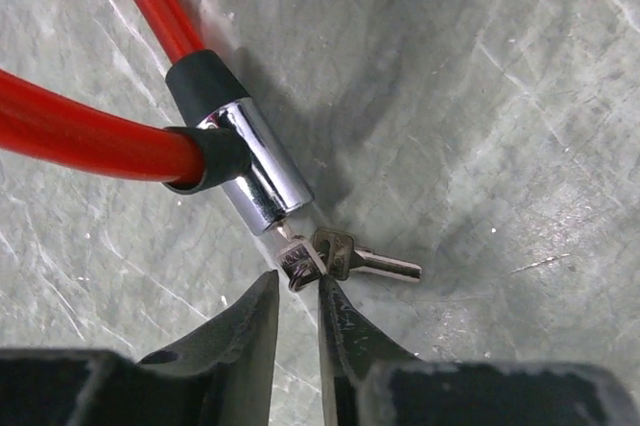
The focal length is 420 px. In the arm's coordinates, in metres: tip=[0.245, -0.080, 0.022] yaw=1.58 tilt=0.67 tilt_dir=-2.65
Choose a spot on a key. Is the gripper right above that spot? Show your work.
Key: pixel (345, 259)
Spot straight below the gripper: (298, 281)
Gap right in the image ≈ 0.016 m
Gap up in the image ≈ 0.010 m
Image right, in the arm's axes = (cos(yaw), sin(yaw)) = (cos(1.58), sin(1.58)) = (-0.009, 1.000)
Image up, in the arm's axes = (-sin(yaw), cos(yaw)) = (-1.000, -0.009)
Move = gap right × image right + gap up × image up = 0.016 × (-0.009, 1.000) + 0.010 × (-1.000, -0.009) = (-0.010, 0.016) m
Target = tip + move = (0.245, -0.080) + (-0.010, 0.016) = (0.235, -0.064) m
Distance to move = √((-0.010)² + 0.016²) = 0.019 m
Lined up (within 0.02 m)? 0.019 < 0.02, so yes
